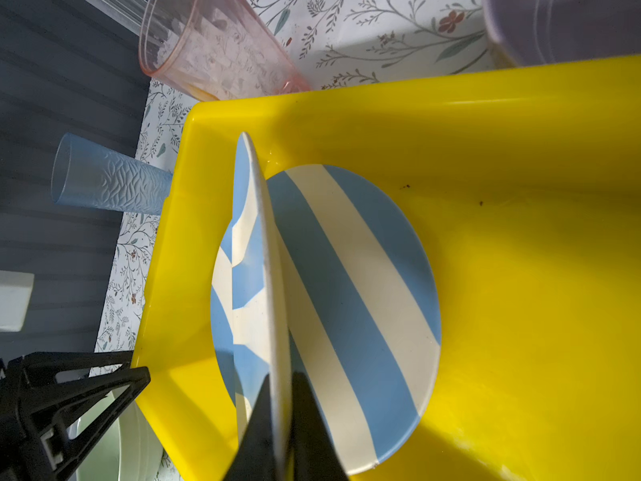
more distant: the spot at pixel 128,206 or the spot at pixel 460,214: spot at pixel 128,206
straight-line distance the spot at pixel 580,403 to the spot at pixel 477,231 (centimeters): 9.2
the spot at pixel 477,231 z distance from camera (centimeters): 18.5
